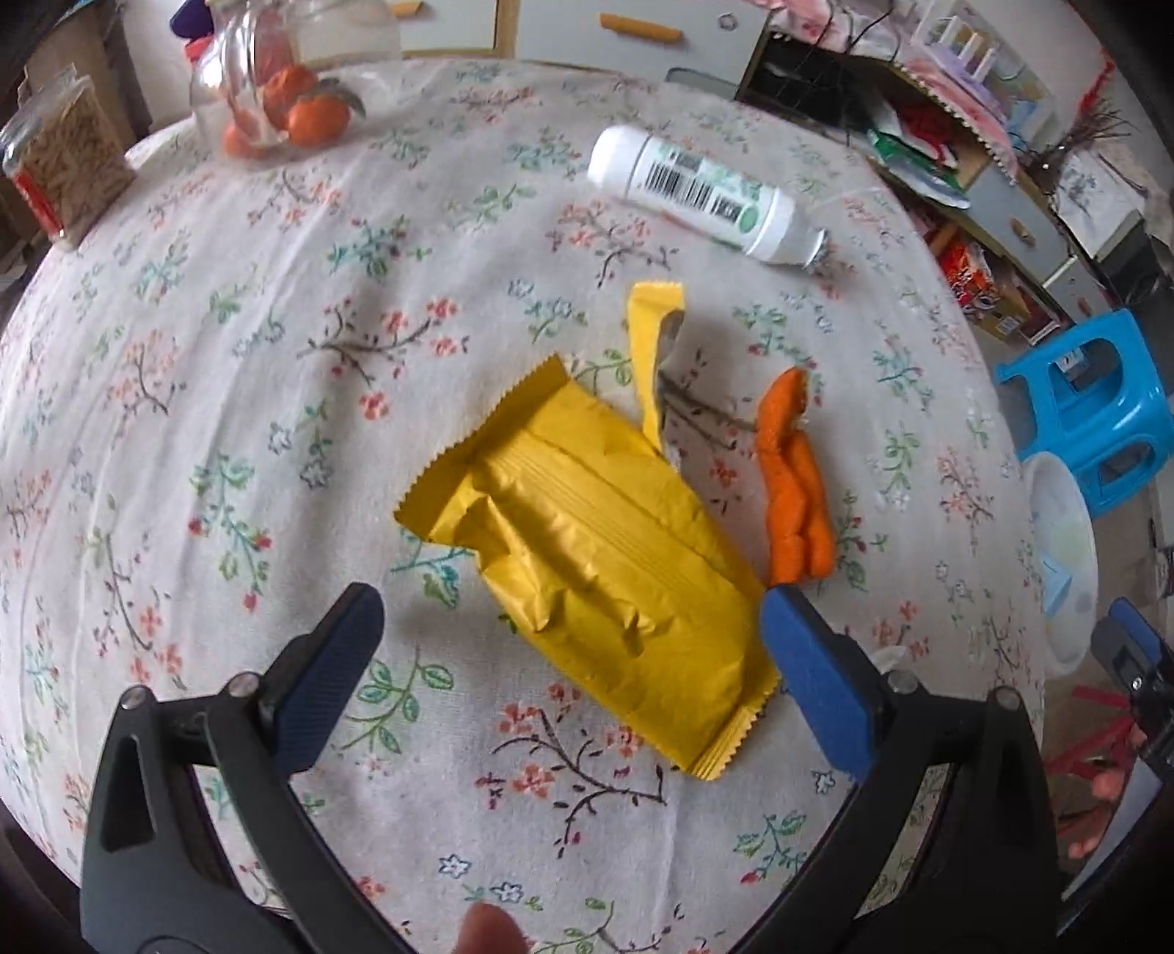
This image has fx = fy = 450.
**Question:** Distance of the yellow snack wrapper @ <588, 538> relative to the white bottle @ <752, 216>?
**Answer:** It's about 0.15 m.

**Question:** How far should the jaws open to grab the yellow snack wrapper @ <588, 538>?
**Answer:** 0.06 m wide.

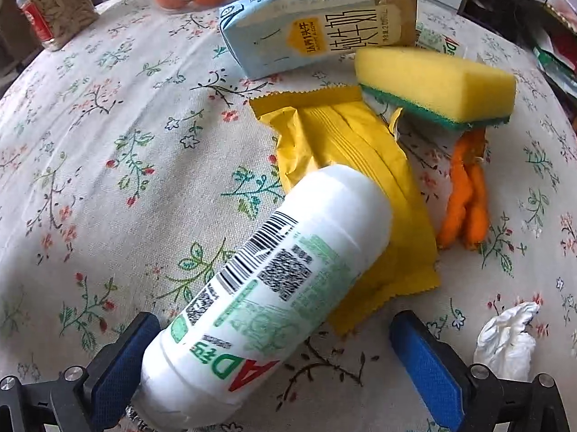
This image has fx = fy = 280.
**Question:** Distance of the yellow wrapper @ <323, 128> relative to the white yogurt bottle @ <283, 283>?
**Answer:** It's about 0.09 m.

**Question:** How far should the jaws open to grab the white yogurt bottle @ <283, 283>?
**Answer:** 0.03 m wide.

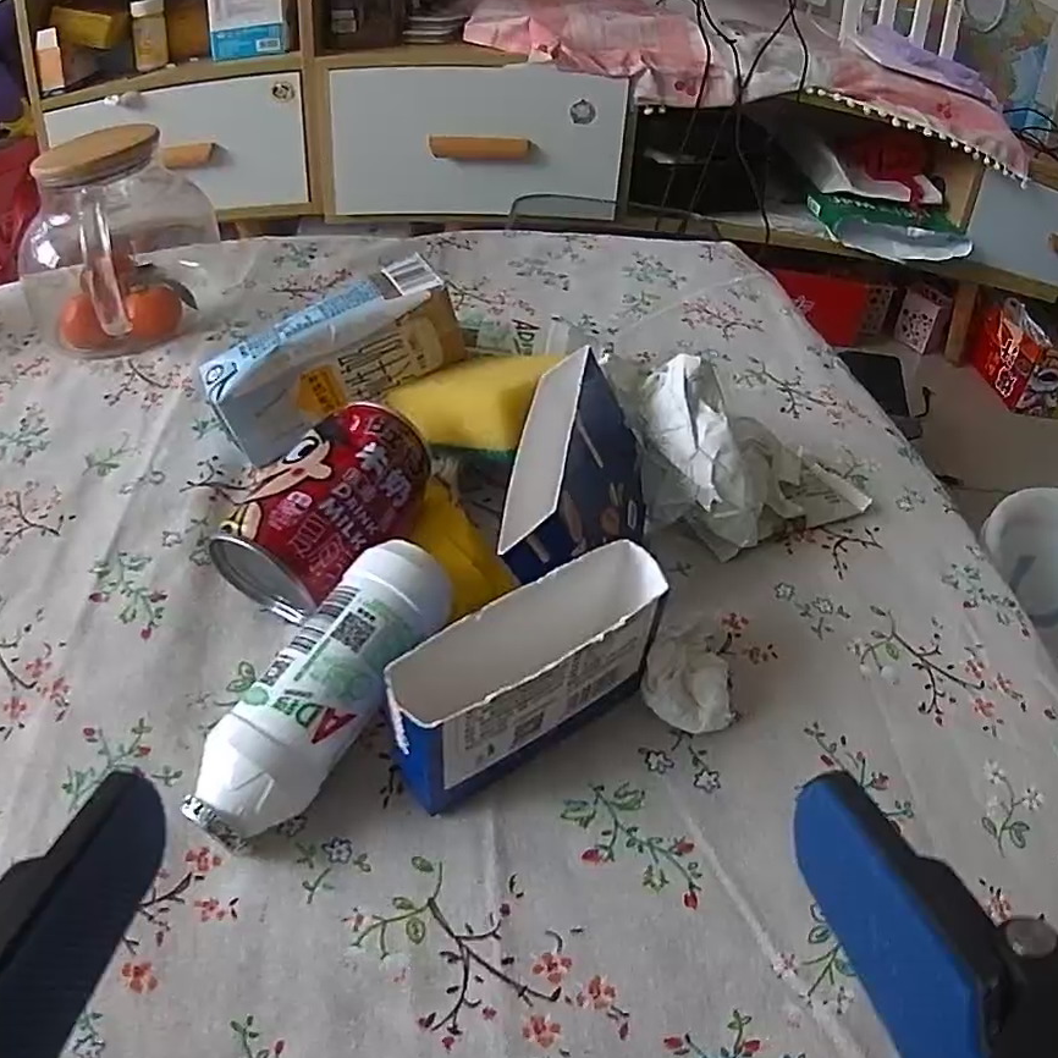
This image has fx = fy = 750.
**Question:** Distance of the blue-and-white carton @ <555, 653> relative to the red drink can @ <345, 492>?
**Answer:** It's about 0.10 m.

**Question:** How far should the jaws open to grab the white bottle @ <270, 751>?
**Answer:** 0.03 m wide.

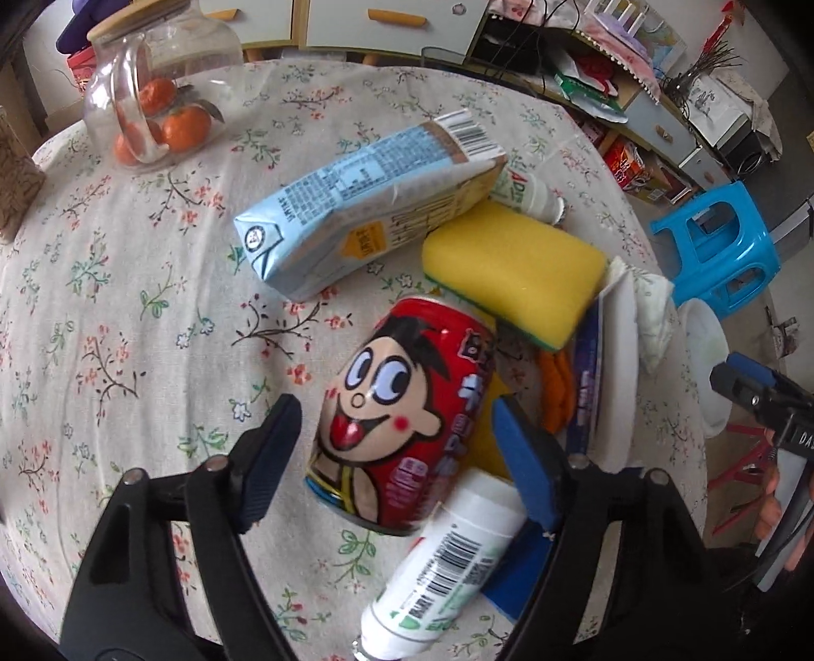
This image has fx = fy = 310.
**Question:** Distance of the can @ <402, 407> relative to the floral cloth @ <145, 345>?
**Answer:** It's about 0.13 m.

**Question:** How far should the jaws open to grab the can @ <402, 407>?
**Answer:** 0.05 m wide.

